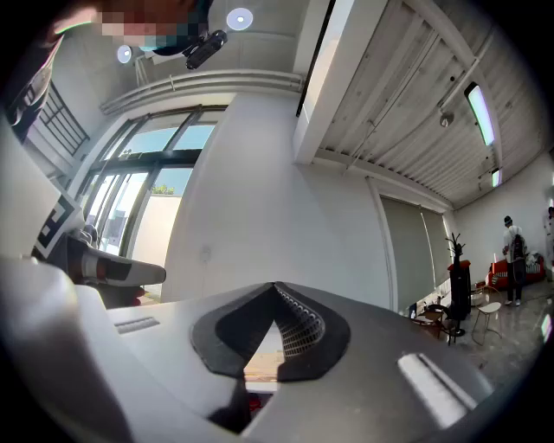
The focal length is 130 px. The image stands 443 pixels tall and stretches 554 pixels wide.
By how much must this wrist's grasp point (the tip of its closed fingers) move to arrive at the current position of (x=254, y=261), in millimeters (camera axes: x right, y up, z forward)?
(-166, -293, 918)

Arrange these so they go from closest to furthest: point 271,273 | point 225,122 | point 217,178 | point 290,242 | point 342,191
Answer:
point 271,273
point 290,242
point 217,178
point 342,191
point 225,122

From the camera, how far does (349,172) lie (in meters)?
1.569

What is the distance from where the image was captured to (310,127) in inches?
40.56

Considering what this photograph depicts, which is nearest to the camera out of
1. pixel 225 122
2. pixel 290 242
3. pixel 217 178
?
pixel 290 242

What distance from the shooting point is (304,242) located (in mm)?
1138

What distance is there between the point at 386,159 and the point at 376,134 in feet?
1.823

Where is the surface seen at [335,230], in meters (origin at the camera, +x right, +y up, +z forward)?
(0.588, -0.114, 1.229)

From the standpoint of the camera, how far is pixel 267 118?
1782 millimetres

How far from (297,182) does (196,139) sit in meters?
1.903

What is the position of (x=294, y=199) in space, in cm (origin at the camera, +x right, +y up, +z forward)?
(18.5, 19.7, 128.5)

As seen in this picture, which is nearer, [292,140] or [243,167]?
[243,167]

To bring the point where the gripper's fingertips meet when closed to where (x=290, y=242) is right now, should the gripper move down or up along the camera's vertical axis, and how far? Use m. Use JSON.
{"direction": "down", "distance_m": 0.152}

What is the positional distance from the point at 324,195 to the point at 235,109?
2093 millimetres

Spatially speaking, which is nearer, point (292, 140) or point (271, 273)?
point (271, 273)

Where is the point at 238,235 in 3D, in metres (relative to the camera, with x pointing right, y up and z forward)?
(-0.321, -0.142, 1.083)

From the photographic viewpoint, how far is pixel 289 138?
64.70 inches

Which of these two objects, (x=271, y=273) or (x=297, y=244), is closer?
(x=271, y=273)

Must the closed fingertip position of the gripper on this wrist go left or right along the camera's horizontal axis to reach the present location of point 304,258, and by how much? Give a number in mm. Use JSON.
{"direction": "right", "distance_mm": 249}

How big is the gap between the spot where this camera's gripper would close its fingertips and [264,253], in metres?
0.983

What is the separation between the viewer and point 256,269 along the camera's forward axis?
100.4 cm

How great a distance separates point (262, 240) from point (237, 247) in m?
0.220

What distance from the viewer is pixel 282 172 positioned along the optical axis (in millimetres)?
1387

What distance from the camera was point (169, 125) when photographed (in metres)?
1.986

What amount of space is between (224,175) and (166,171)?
3.835 feet

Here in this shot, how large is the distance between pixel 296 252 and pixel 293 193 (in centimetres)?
58.7

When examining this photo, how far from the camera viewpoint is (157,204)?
53.71 inches
